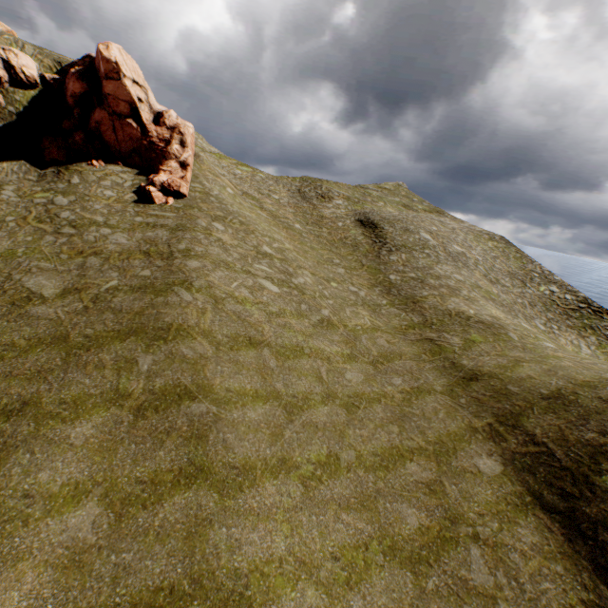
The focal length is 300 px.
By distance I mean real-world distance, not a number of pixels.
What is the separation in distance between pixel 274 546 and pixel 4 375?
469 inches

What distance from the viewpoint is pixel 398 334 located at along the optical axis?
21688 mm

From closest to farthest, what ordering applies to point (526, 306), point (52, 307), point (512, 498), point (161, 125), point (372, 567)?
point (372, 567) → point (512, 498) → point (52, 307) → point (161, 125) → point (526, 306)

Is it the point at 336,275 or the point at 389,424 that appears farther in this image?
the point at 336,275

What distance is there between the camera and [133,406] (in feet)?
38.3

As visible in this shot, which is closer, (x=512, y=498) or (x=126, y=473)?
(x=126, y=473)

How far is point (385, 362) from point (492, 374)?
5930mm

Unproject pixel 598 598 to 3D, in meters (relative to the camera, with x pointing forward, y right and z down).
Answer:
(9.47, 9.16, 9.16)

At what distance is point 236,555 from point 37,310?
1367cm

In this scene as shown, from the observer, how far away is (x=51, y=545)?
27.6ft

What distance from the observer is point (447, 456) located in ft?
43.8

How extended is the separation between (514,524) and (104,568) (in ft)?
44.3

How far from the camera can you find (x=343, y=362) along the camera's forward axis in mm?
17547

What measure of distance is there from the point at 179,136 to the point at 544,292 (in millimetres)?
43699

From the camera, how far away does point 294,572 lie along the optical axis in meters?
9.04

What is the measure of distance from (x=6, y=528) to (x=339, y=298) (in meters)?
19.8

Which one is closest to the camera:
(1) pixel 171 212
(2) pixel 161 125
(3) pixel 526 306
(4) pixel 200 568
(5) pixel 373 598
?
(4) pixel 200 568

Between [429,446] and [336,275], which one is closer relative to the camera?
[429,446]

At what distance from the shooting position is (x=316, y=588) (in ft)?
29.2

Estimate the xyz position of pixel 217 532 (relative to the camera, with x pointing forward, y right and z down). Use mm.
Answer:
(9258, -2647, 6958)

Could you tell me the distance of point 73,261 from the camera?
16.8 meters

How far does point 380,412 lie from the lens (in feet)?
49.3

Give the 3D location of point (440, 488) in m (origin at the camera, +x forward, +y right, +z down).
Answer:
(12.20, 5.47, 7.42)
